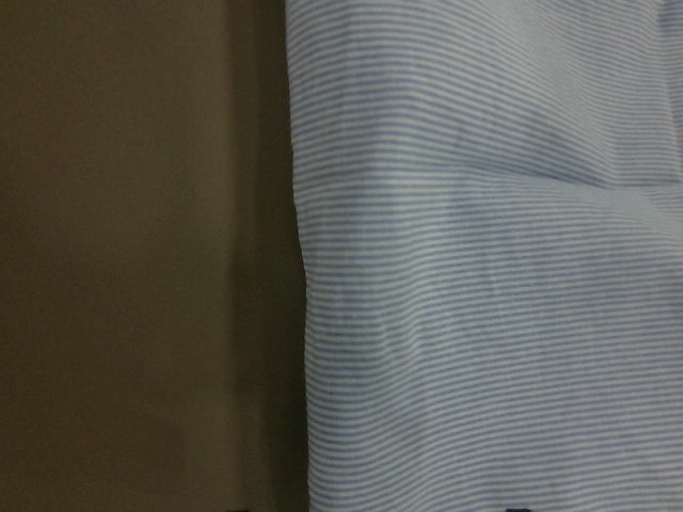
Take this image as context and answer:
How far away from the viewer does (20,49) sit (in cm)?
14.8

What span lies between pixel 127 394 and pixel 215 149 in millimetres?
85

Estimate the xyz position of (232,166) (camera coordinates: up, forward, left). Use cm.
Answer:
(3.2, 17.2, 3.8)

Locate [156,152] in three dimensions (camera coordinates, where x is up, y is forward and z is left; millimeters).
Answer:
(35, 163, 61)

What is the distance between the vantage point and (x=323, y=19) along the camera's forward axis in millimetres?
169

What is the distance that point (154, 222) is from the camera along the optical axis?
0.162 meters

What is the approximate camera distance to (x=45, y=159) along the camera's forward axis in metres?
0.151

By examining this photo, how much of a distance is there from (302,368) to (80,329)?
2.96 inches

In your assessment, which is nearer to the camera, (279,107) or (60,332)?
(60,332)

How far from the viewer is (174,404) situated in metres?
0.165

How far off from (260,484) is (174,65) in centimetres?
14.8

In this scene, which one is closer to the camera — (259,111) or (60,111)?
(60,111)

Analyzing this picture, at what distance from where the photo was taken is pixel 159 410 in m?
0.164

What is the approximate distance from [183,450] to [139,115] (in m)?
0.112

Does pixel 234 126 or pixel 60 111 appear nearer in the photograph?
pixel 60 111

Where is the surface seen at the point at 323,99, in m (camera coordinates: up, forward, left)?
(0.055, 0.173, 0.006)

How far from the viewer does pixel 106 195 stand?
157 mm

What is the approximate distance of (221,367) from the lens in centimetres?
17.1

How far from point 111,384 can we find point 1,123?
86 mm

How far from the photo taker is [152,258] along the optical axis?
16.2 cm

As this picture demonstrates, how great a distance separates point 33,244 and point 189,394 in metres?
0.067
